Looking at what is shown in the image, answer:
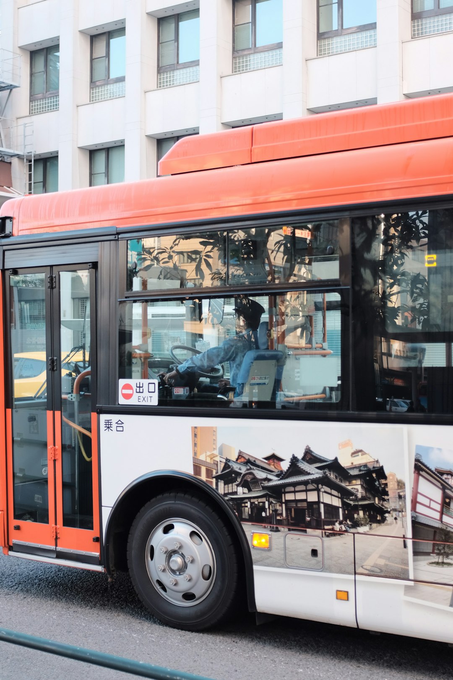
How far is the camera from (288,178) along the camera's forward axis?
4.48 meters

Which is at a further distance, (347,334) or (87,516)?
(87,516)

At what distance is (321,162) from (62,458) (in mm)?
2798

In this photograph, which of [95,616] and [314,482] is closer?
[314,482]

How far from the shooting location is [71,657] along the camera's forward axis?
7.88ft

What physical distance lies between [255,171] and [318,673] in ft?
9.92

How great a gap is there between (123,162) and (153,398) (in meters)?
20.1

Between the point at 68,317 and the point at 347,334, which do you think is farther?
the point at 68,317

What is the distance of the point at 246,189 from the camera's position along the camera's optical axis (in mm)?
4602

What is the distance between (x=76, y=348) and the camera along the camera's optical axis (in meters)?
5.28

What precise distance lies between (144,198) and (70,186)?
66.1 feet

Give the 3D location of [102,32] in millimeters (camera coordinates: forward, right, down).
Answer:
(24141, -4108, -10182)

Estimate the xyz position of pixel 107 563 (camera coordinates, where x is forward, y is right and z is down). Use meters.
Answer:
(5.02, -0.82, 1.54)

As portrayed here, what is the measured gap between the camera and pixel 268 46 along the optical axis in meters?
20.5

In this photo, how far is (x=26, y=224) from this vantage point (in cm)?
557

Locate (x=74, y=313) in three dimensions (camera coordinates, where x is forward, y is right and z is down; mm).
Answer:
(5324, -1111, -192)

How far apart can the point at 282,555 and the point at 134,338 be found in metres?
1.72

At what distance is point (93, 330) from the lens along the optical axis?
5145 millimetres

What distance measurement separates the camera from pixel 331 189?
431 cm

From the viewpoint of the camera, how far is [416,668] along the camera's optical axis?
418cm

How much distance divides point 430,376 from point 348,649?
1.84 meters
